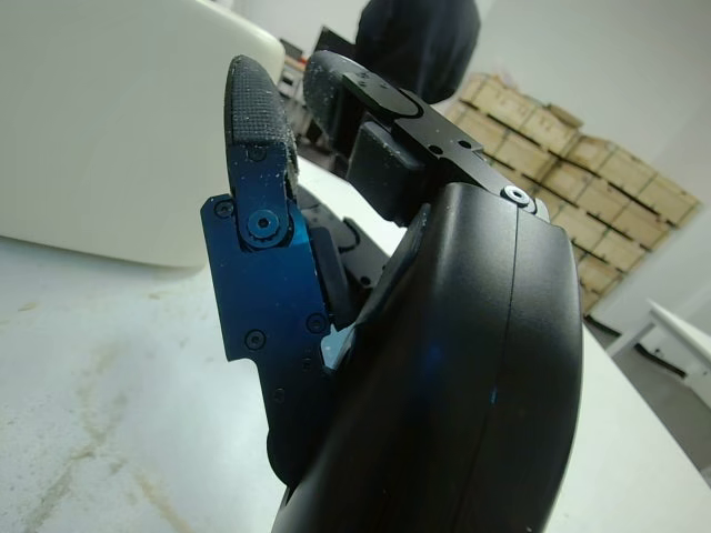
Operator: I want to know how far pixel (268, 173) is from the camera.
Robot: 7.0 centimetres.
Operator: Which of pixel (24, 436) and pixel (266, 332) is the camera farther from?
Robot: Pixel (24, 436).
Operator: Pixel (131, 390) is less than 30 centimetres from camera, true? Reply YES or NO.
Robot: YES.
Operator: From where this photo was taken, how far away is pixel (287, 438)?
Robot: 6.7 centimetres.
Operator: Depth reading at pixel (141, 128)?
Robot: 17.7 centimetres.
